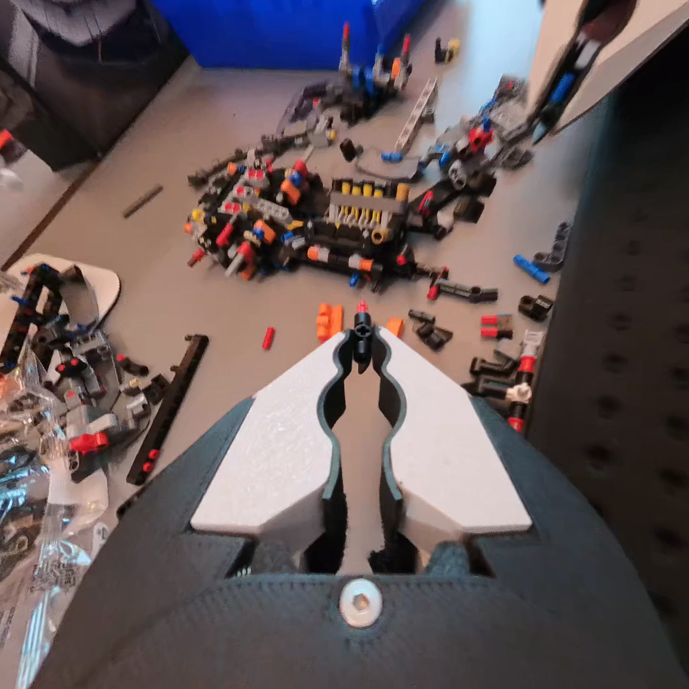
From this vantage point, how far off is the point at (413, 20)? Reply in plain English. Relative to the camera, the point at (413, 20) sits at a depth of 369 mm.
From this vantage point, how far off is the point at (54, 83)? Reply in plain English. Relative to the camera, the point at (54, 83) sits at a depth of 391 mm.
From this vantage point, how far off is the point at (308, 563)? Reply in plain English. Relative to the camera, the point at (308, 563) sits at a depth of 160 mm.
